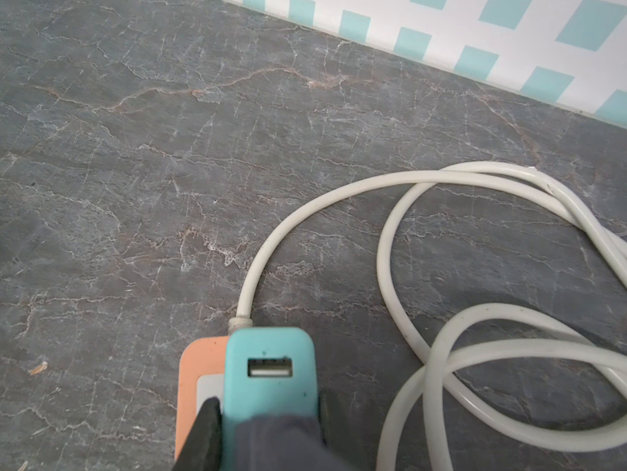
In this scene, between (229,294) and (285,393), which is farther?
(229,294)

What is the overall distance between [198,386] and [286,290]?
7.0cm

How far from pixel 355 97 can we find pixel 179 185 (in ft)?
0.52

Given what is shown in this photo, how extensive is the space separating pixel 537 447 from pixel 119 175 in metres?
0.27

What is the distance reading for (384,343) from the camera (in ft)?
0.58

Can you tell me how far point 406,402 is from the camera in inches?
6.07

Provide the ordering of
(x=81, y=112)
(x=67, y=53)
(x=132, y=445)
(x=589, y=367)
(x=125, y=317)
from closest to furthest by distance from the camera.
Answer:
(x=132, y=445) < (x=125, y=317) < (x=589, y=367) < (x=81, y=112) < (x=67, y=53)

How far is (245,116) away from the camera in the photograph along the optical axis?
0.831ft

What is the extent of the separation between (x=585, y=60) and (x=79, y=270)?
16.37 inches

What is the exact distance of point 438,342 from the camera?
0.533 feet

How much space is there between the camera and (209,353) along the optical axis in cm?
13.5

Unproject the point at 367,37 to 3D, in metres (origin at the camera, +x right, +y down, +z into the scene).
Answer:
(0.052, -0.192, 0.356)

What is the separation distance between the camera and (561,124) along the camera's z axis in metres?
0.29

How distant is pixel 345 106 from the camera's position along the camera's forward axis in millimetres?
273

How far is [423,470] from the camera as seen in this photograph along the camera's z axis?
151 mm

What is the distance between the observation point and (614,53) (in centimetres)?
30.5

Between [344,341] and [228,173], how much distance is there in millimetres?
128

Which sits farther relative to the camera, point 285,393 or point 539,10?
point 539,10

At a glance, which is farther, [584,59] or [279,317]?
[584,59]

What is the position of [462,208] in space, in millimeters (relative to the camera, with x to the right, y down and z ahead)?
(93, -16, 231)

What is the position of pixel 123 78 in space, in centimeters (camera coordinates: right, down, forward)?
(-16.3, -12.6, 25.9)

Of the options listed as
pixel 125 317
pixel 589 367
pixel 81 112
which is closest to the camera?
pixel 125 317

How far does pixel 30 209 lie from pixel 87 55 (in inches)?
6.42
